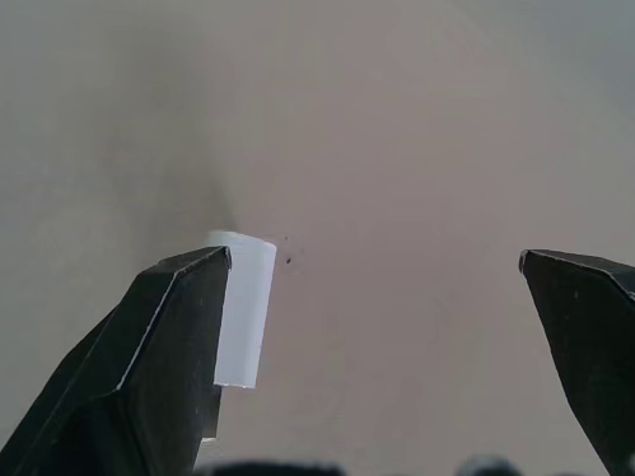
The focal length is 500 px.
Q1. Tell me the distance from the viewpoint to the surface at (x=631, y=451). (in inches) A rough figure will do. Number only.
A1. 3

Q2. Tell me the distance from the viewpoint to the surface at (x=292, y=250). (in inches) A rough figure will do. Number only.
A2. 9

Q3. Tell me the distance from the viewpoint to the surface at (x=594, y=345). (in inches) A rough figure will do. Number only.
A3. 3

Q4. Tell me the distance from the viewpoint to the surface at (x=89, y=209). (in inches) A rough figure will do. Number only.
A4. 7

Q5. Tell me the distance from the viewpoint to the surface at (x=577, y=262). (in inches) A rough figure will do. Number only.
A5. 3

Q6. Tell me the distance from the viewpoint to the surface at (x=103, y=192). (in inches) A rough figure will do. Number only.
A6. 8

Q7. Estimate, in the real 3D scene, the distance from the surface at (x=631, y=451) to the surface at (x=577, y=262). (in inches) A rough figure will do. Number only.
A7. 1

